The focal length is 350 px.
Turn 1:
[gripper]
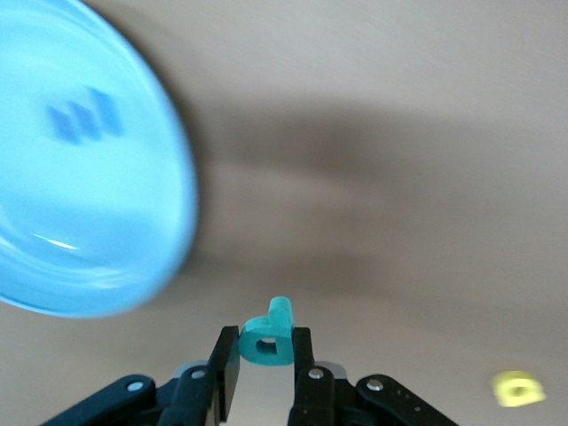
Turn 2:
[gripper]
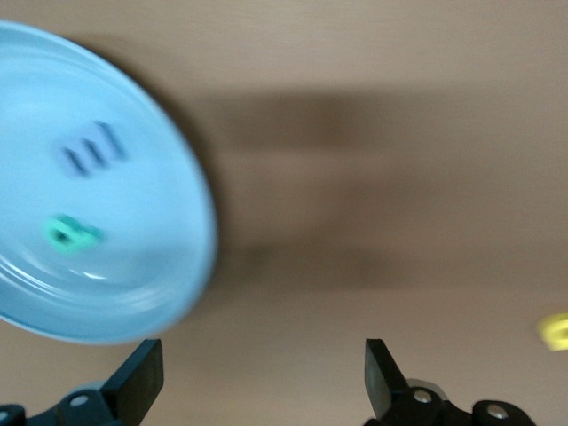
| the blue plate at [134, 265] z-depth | 9.1 inches |
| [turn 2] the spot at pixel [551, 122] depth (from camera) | 7.3 inches |
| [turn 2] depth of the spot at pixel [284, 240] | 8.8 inches |
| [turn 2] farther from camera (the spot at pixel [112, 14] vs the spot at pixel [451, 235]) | the spot at pixel [451, 235] |
